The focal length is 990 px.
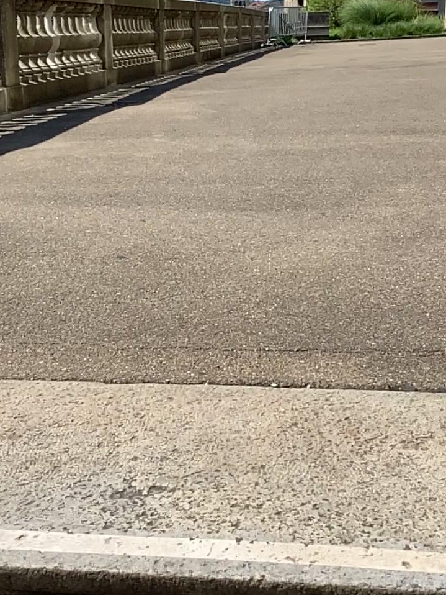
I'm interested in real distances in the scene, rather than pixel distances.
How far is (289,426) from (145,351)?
17.4 inches

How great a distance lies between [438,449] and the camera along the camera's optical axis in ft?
5.27

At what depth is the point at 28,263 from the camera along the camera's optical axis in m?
2.84

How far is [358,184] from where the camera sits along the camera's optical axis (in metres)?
3.99

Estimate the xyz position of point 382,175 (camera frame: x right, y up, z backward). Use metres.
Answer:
(0.67, 0.52, -4.15)

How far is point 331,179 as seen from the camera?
162 inches

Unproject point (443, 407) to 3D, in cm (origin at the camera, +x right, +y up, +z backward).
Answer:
(39, -19, -177)

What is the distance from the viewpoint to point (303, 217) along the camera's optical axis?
11.2 feet

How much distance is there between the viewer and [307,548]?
1.33m

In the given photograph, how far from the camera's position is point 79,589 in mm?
1355

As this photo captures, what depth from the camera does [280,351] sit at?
2.02m

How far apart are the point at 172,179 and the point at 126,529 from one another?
9.95 ft

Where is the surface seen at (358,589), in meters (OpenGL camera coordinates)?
(0.17, -0.37, -1.27)

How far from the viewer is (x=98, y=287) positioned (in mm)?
2571
